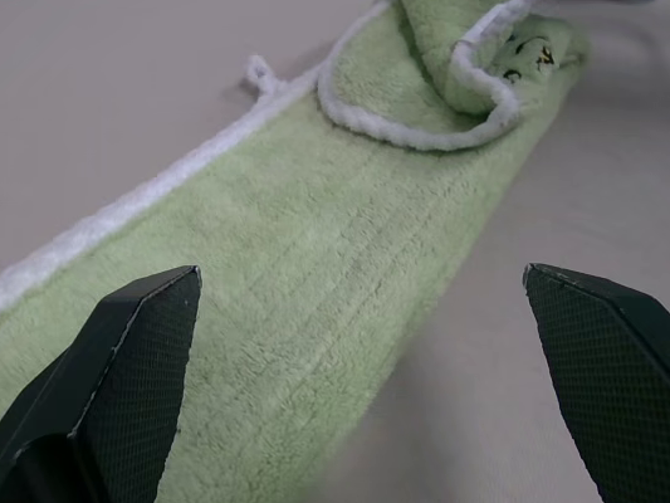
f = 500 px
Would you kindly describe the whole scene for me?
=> A fluffy light green cloth with a white trim and a small white loop stretches diagonally across a plain greyish surface. Its far end is folded over, and a bit of dark and yellowish embroidery can be seen there. Two dark, textured gripper fingers reach in from the left and right edges.
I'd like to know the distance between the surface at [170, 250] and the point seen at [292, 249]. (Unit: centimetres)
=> 4.3 centimeters
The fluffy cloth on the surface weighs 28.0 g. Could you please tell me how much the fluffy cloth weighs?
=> The fluffy cloth weighs 28.0 g.
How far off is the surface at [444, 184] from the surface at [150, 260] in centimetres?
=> 11.5 centimeters
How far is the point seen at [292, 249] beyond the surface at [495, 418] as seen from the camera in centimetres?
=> 3.4 centimeters
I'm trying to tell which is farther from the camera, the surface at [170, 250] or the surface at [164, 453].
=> the surface at [170, 250]
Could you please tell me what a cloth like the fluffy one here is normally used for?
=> Drying or wiping things.
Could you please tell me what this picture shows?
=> A soft green towel-like cloth with white edging lies partly folded on a plain greyish surface, with two dark gripper fingers in the foreground.
